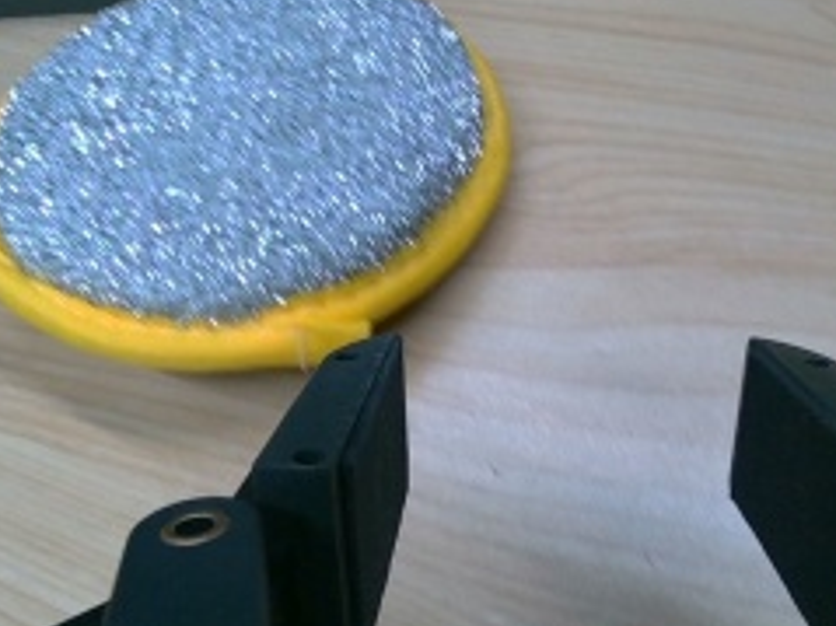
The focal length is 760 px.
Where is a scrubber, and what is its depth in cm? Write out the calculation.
Pixel: (232, 169)
Opposite edges: (26, 318), (448, 24)
Size in the image = √((448 − 26)² + (318 − 24)²) = 514 px
Physical size ≈ 11.2 cm
Distance from the camera = focal length × physical size ÷ size in the image = 760 × 11.2 ÷ 514 = 16.6 cm
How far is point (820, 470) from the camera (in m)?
0.083
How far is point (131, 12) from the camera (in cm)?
18.2
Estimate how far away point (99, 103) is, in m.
0.167
